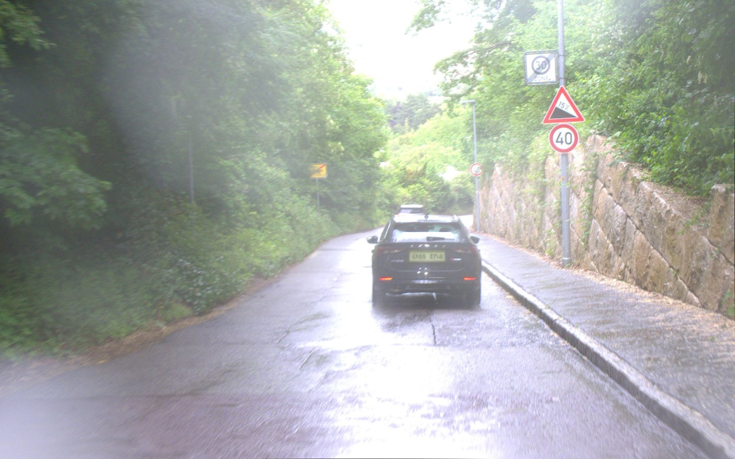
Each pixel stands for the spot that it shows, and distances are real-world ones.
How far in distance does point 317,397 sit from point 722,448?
12.7 feet

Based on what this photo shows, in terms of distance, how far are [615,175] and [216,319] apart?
868cm

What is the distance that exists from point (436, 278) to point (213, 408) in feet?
32.9

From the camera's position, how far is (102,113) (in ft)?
62.8

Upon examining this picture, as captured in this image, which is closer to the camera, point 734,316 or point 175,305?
point 734,316

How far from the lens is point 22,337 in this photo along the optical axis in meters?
12.8

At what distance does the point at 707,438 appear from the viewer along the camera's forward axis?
804 cm

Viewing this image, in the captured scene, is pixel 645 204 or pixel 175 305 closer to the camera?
pixel 175 305

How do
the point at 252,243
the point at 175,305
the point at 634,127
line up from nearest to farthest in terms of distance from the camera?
the point at 175,305, the point at 634,127, the point at 252,243

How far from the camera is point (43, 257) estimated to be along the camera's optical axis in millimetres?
15294

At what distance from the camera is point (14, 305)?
1306cm

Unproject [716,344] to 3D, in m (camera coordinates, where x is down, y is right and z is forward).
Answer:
(1.10, 3.25, 12.16)

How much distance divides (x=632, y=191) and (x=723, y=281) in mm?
6935

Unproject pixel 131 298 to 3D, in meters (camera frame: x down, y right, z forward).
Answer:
(0.90, -2.88, 16.18)

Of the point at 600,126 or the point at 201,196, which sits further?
the point at 600,126

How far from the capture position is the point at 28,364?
12.6 meters

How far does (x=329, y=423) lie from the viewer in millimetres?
9409

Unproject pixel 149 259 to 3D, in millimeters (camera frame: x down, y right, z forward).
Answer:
(477, -3016, 18301)

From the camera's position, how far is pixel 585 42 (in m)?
34.0

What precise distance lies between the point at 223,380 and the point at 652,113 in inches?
528

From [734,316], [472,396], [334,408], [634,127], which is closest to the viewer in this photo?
[334,408]

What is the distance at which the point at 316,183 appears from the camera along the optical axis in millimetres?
51720

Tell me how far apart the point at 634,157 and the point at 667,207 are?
399cm
